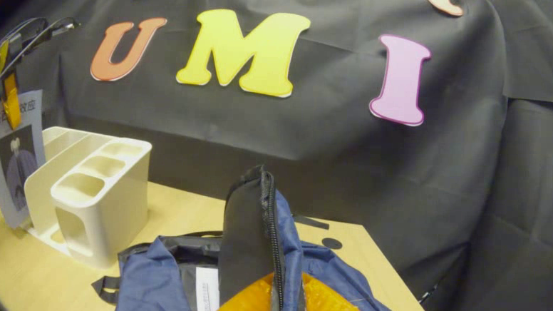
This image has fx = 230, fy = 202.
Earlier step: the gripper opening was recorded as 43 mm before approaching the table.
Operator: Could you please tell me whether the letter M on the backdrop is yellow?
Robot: Yes, it is yellow.
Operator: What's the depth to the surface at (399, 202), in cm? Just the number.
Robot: 61.6
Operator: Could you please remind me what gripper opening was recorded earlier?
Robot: 43 mm
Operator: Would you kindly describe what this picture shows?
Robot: A blue and black fabric item with a zip lies on a light wooden table beside a white compartment holder, in front of a black backdrop decorated with colourful letters.
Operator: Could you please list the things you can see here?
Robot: There is a blue and black bag, a white plastic holder with compartments, a light wooden table, some cables, and colourful cut-out letters on a black backdrop.
